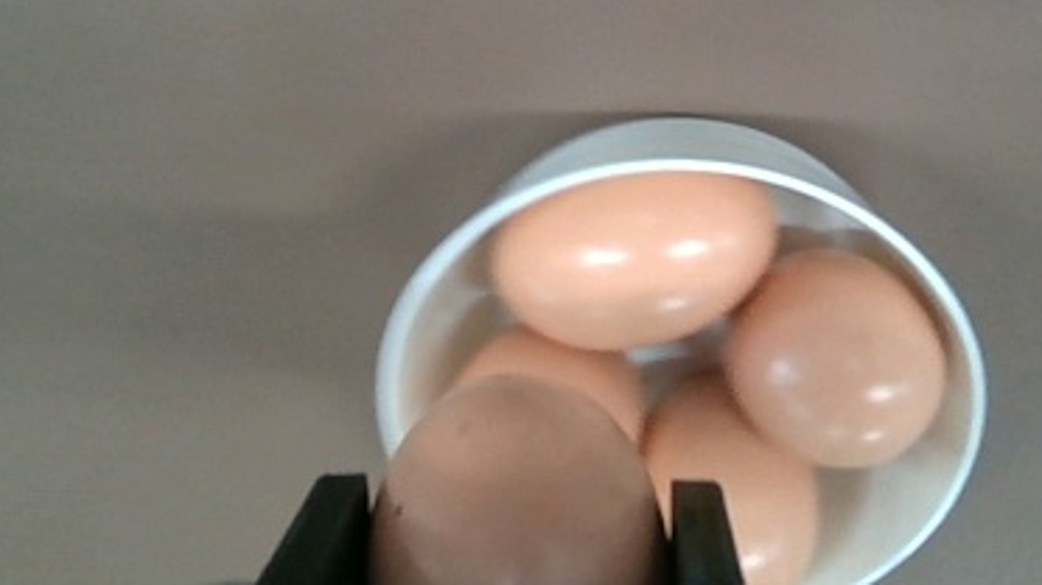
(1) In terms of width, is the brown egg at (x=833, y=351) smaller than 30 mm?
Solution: nope
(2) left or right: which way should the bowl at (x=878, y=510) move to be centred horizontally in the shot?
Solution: left
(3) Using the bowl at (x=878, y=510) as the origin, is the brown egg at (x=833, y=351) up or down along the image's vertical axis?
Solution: up
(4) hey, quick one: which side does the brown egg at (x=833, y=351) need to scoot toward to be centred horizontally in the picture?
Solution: left
